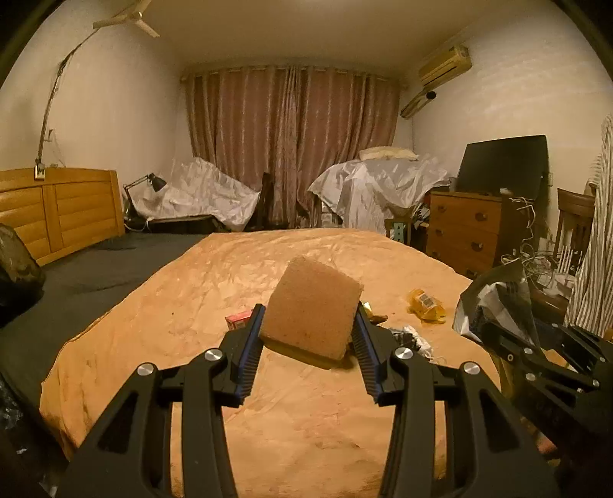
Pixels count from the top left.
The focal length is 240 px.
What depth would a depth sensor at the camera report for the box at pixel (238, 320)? About 0.41m.
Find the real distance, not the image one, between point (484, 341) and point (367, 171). About 2.25m.
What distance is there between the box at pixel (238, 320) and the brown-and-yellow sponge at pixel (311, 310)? About 0.35m.
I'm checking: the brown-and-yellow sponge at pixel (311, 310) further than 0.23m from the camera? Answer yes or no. No.
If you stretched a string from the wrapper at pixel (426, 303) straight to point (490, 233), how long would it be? About 1.08m.
